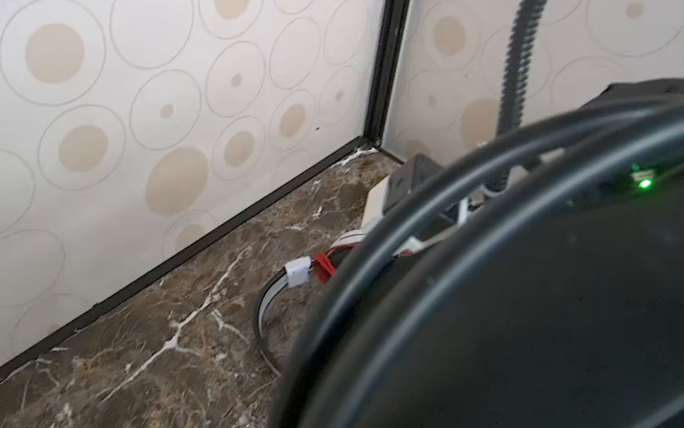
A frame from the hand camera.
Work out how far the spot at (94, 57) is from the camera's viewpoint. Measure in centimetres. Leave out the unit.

46.1

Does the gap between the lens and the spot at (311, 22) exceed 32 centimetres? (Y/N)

Y.

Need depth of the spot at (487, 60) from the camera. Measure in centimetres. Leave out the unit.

76.0

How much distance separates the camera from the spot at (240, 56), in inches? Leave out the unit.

24.4

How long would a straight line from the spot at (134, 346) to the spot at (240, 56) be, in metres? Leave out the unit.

0.379

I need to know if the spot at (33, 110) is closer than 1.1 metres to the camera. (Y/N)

Y.

